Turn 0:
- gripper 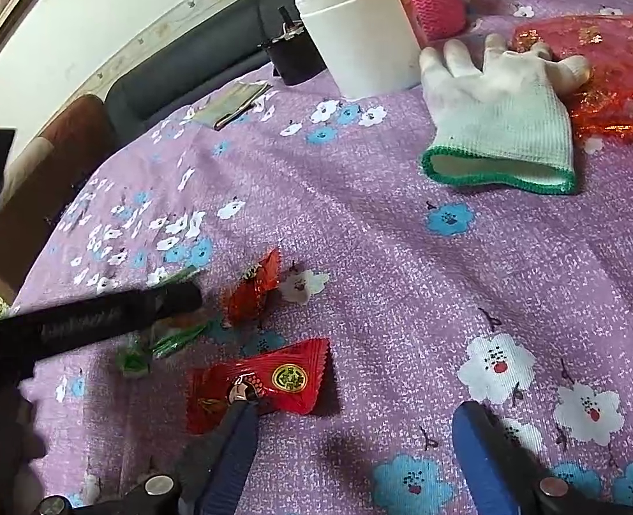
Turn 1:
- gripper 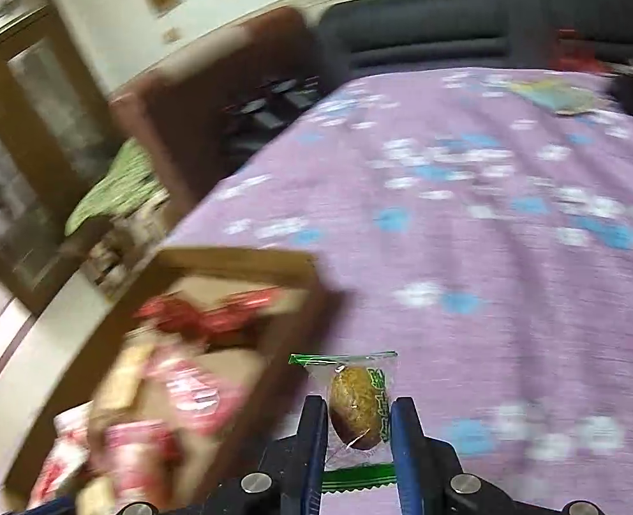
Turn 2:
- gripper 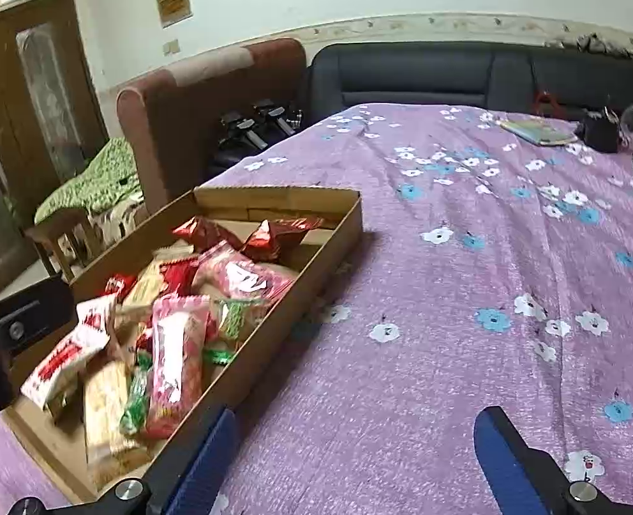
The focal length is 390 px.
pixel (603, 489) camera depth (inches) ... 5
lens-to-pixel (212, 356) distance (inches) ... 9
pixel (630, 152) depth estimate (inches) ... 18
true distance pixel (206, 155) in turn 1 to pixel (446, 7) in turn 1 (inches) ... 41
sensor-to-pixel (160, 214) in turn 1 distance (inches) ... 63
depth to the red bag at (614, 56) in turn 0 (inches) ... 7
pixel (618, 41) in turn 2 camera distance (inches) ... 42
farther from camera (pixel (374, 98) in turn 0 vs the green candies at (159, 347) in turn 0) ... pixel (374, 98) in turn 0
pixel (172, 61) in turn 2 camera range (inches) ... 92
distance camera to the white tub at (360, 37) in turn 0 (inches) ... 10
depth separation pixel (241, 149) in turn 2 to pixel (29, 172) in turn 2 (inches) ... 38
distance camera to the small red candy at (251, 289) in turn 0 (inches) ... 8
